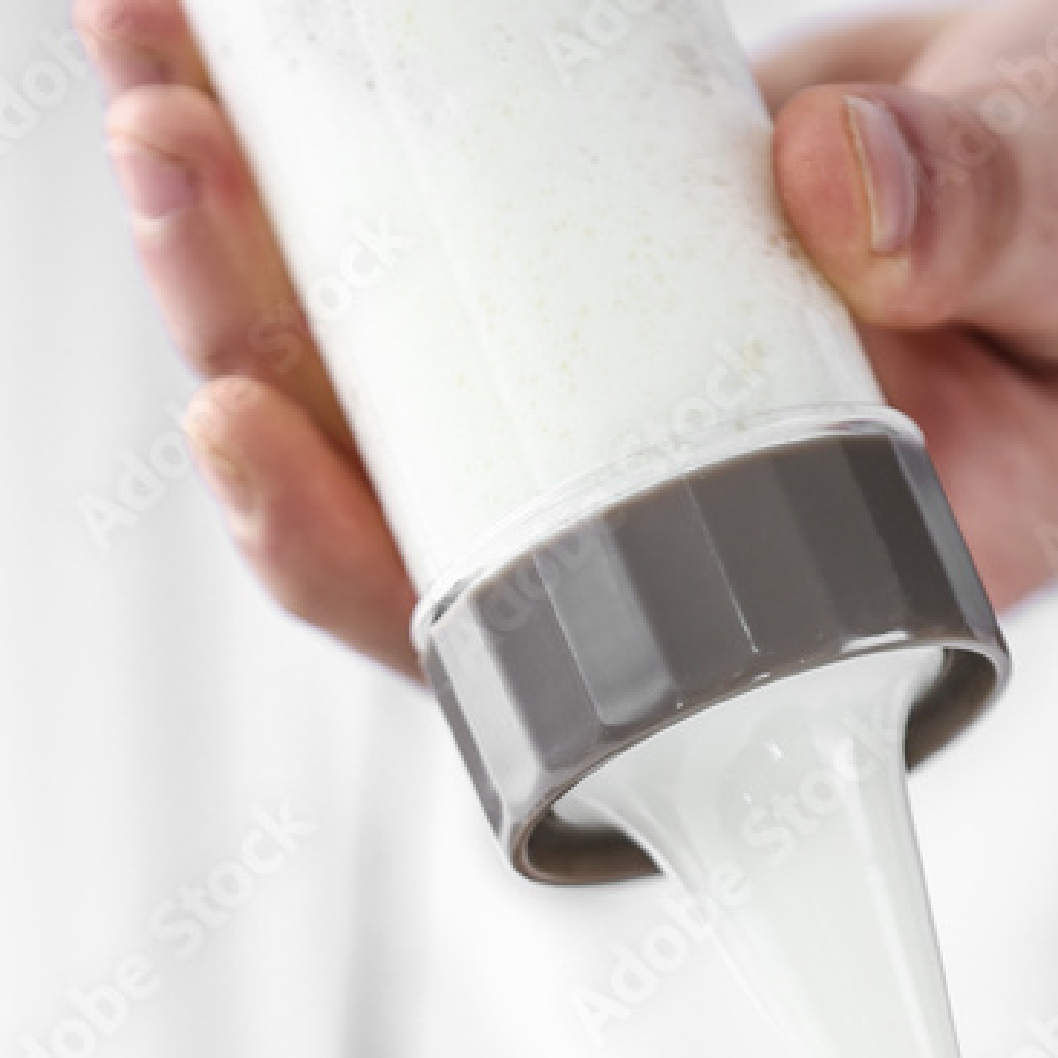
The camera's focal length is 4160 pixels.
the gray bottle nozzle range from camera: 40.6cm
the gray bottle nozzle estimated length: 5.3cm
